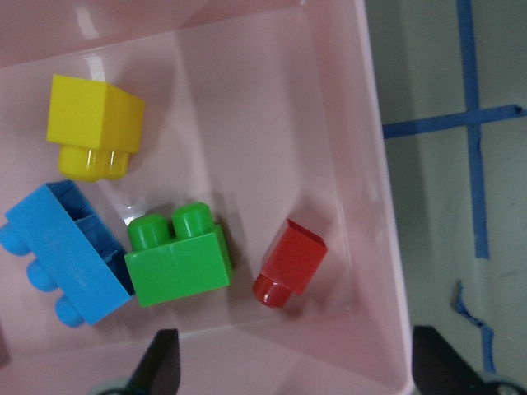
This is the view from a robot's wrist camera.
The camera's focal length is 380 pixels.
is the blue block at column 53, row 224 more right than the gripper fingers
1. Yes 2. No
2. No
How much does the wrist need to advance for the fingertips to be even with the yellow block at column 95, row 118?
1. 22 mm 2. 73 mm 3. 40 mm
2. 73 mm
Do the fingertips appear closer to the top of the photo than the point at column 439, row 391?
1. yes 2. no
1. yes
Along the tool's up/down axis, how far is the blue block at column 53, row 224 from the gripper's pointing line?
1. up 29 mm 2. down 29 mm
1. up 29 mm
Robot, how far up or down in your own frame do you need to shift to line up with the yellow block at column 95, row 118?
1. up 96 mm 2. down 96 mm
1. up 96 mm
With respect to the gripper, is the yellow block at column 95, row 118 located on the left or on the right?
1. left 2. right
1. left
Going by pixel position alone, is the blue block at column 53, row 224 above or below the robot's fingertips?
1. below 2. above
2. above
